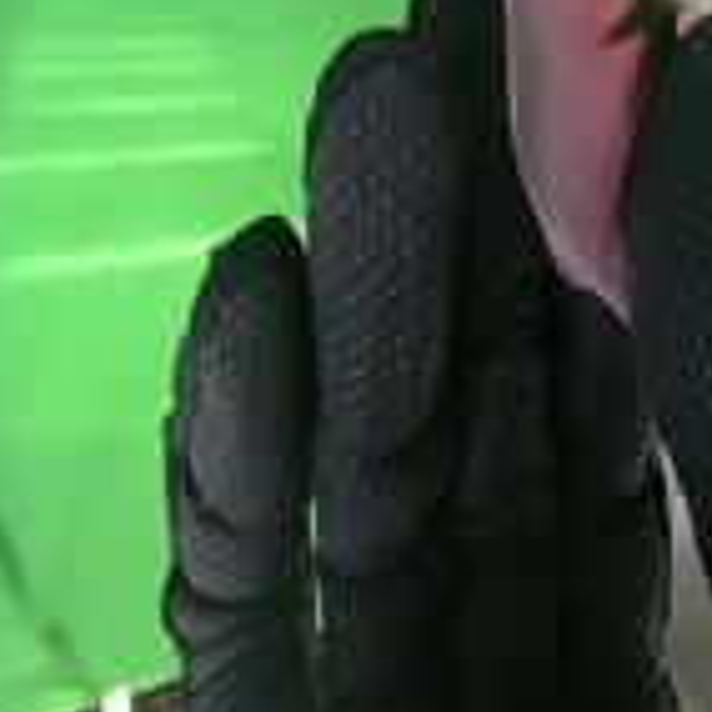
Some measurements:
Q: Tell me the distance from the camera to pixel (47,348).
A. 53.1 cm
B. 11.8 cm
C. 25.0 cm
D. 112.7 cm
A: D
Q: What distance is pixel (7,609) from the camera at?
A. 119.4 cm
B. 196.7 cm
C. 72.5 cm
A: A
Q: What's the depth to pixel (183,208)?
A. 40.3 cm
B. 115.7 cm
C. 68.3 cm
D. 23.8 cm
A: B
Q: depth of pixel (142,167)
A. 522.2 cm
B. 241.5 cm
C. 111.7 cm
D. 1129.4 cm
A: C
